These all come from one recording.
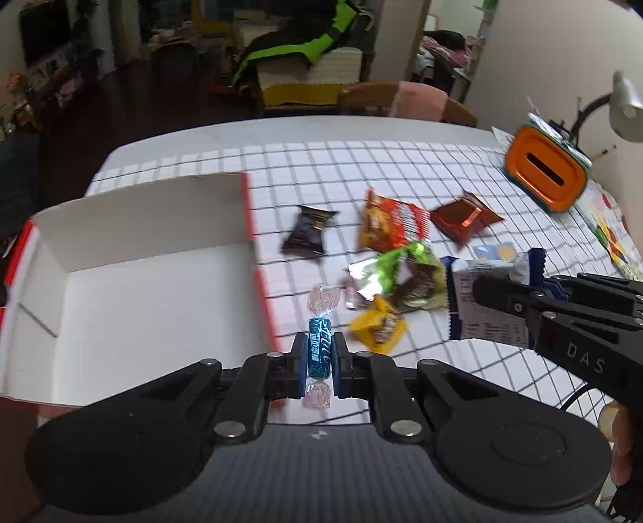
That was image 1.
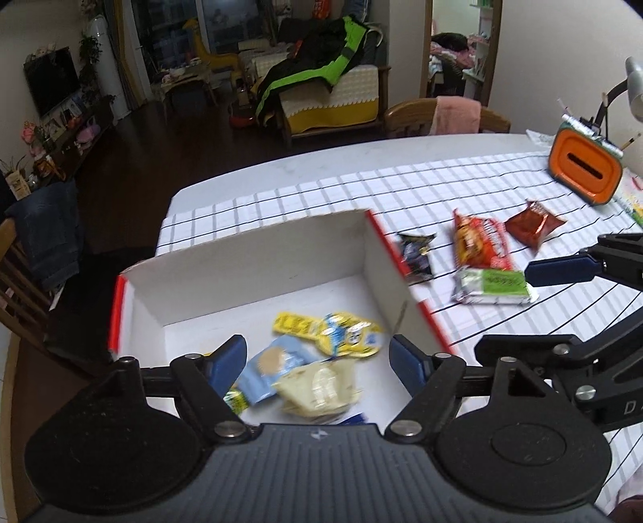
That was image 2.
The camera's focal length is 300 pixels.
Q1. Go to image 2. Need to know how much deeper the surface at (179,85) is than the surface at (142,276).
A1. 2.160 m.

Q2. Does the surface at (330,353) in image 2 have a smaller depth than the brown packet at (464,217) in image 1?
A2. Yes.

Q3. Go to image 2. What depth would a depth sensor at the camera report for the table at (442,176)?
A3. 0.526 m.

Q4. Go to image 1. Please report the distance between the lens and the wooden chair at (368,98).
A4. 0.723 m.

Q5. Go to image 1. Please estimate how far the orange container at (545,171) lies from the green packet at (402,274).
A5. 0.455 m.

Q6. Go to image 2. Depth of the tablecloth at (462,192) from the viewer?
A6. 0.493 m.

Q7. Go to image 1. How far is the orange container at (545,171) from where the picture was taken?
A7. 0.467 m.

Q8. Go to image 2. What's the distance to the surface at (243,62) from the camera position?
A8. 3.111 m.

